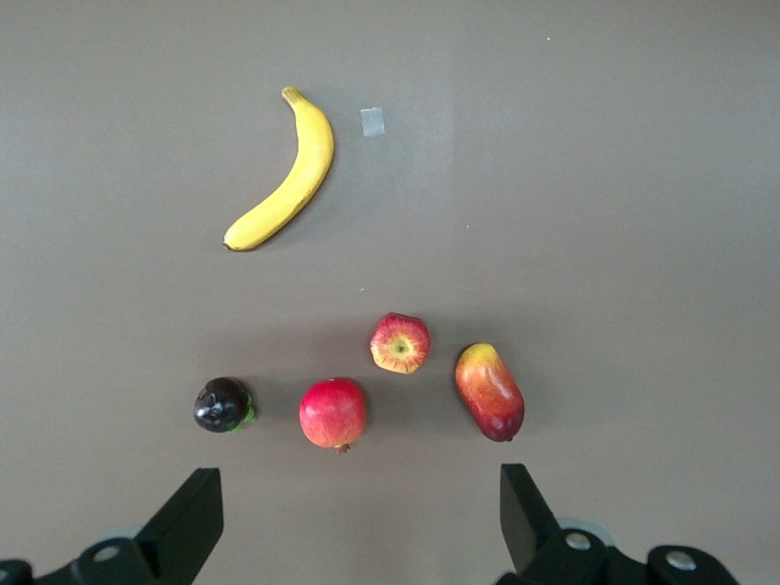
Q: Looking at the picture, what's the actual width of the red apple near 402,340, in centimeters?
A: 6.4 cm.
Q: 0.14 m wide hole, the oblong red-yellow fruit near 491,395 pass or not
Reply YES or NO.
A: YES.
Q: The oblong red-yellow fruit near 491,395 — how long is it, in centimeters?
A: 11.1 cm.
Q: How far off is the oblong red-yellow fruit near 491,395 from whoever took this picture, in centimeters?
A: 53.0 cm.
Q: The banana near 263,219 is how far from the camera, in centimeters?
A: 51.7 cm.
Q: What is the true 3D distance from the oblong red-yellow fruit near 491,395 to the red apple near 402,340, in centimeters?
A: 11.9 cm.
